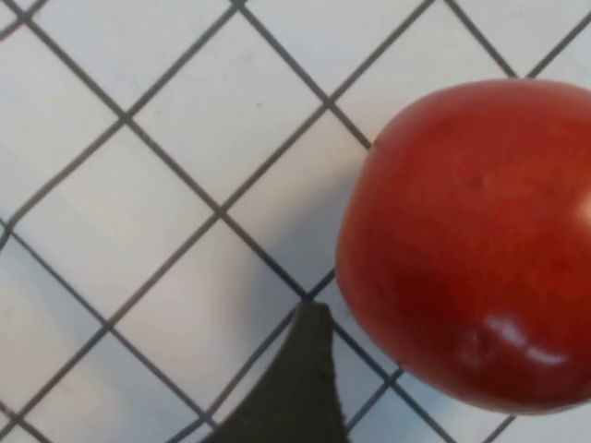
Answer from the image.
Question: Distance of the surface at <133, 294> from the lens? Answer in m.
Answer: 0.170

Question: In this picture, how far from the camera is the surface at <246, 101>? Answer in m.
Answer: 0.168

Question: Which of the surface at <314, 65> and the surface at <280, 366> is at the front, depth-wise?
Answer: surface at <280, 366>

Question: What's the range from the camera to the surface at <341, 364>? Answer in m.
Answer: 0.178

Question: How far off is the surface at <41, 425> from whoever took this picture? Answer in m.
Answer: 0.173

